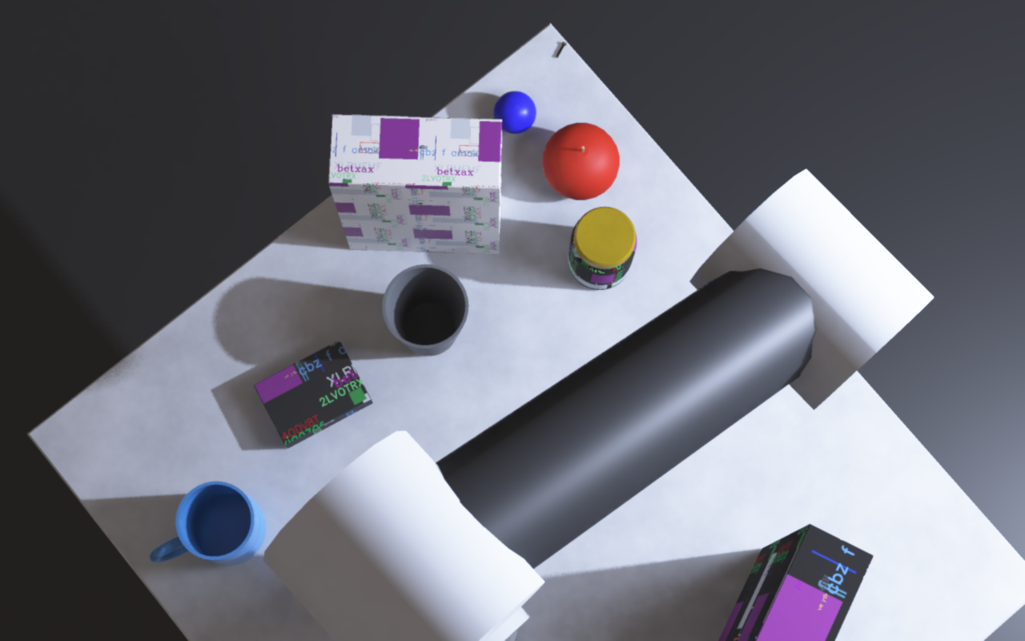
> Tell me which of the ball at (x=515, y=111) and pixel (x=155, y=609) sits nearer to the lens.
ball at (x=515, y=111)
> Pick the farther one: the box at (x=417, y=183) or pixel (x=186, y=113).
pixel (x=186, y=113)
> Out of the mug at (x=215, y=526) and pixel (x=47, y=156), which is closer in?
mug at (x=215, y=526)
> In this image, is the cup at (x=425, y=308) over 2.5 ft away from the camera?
yes
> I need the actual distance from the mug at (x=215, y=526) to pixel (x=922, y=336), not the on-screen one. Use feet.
3.9
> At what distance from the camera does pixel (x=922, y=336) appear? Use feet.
8.2
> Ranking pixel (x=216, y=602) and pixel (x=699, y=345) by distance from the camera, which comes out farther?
pixel (x=216, y=602)
